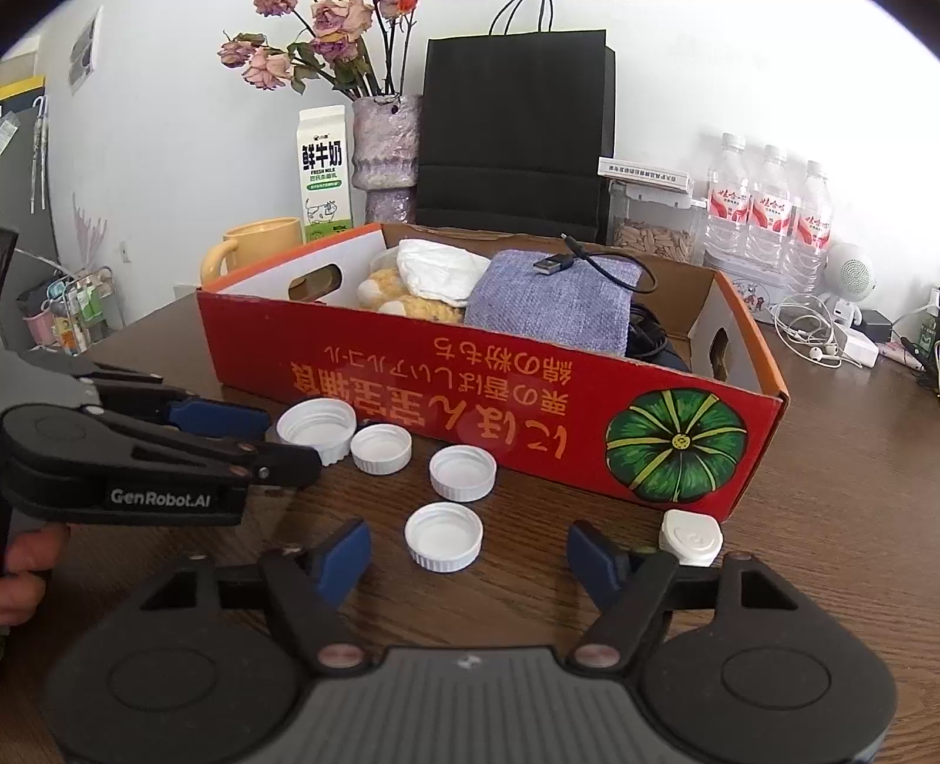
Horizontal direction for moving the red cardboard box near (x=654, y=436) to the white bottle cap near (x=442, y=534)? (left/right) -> Left.
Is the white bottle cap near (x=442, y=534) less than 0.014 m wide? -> No.
